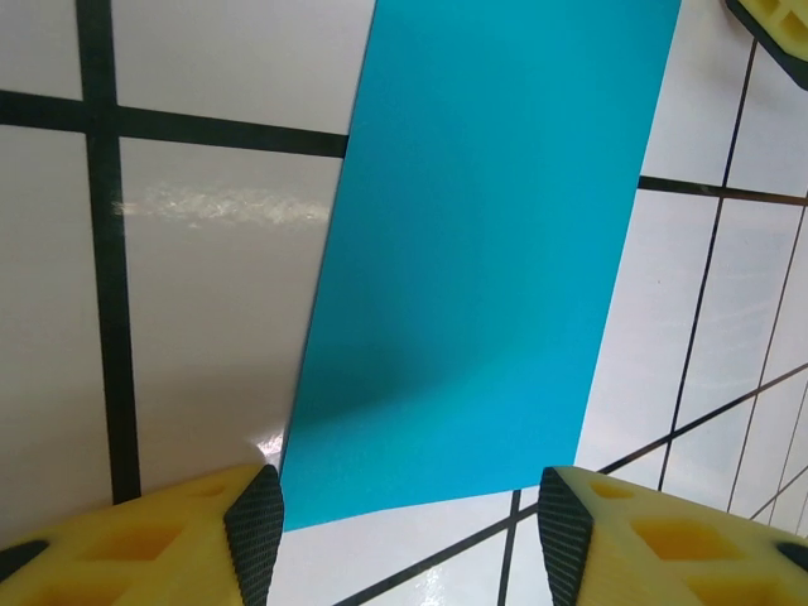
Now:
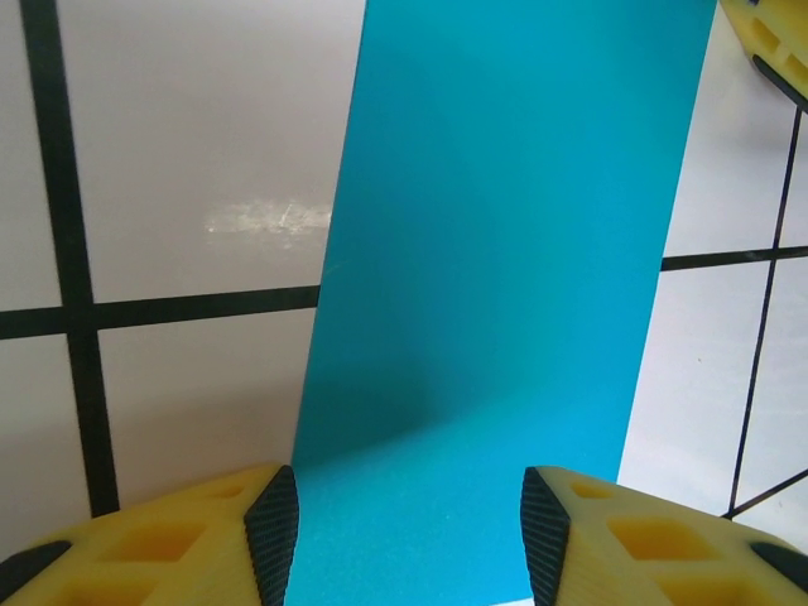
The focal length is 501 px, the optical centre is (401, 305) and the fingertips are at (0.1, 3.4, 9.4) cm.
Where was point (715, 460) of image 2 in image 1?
[662, 379]
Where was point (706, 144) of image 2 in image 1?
[679, 69]
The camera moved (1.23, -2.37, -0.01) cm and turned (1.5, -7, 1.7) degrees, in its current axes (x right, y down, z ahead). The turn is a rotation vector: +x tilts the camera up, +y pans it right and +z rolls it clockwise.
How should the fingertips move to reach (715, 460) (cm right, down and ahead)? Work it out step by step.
Same point in image 1: (662, 379)
Lens distortion: small
Without the rotation = (662, 379) rotated by (-1.5, 7, -1.7) degrees = (749, 389)
Shift in y = 389 - 460 = -71 px
Pixels from centre = 389 - 305 = 84 px
Depth = (focal length * move down - pixels from centre * move ahead) / shift = (501 * (-2.37) - 84 * (-0.01)) / (-71) = (-1187.37 - (-0.84)) / (-71) = -1186.53 / (-71) = 16.7 cm
Right of the camera = (x - centre x) * depth / focal length = (715 - 401) * 16.7 / 501 = 10.5 cm
Down from the camera = (y - centre y) * depth / focal length = (460 - 305) * 16.7 / 501 = 5.2 cm
From the fingertips = (right, down, depth) - fingertips = (10.5, 5.2, 16.7) - (0.1, 3.4, 9.4) = (10.4, 1.8, 7.3) cm
Would the fingertips close on that exact spot? no
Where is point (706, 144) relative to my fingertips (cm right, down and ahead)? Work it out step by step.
Same point in image 1: (679, 69)
Lens distortion: small
Without the rotation = (679, 69) rotated by (-1.5, 7, -1.7) degrees = (753, 57)
Shift in y = 57 - 144 = -87 px
Pixels from centre = 57 - 305 = -248 px
Depth = (focal length * move down - pixels from centre * move ahead) / shift = (501 * (-2.37) - (-248) * (-0.01)) / (-87) = (-1187.37 - 2.48) / (-87) = -1189.85 / (-87) = 13.7 cm
Right of the camera = (x - centre x) * depth / focal length = (706 - 401) * 13.7 / 501 = 8.3 cm
Down from the camera = (y - centre y) * depth / focal length = (144 - 305) * 13.7 / 501 = -4.4 cm
From the fingertips = (right, down, depth) - fingertips = (8.3, -4.4, 13.7) - (0.1, 3.4, 9.4) = (8.2, -7.8, 4.3) cm
Would the fingertips close on that exact spot? no
